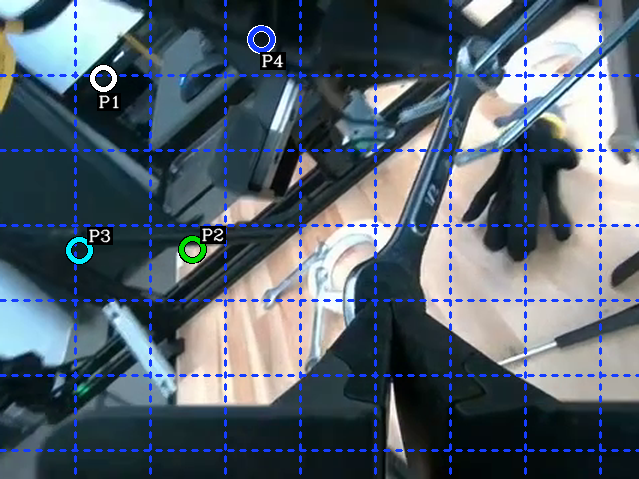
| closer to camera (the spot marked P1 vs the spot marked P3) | spot marked P3 |
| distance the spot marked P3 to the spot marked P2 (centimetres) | 23.7 |
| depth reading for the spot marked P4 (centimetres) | 17.5 |
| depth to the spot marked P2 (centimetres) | 78.9 |
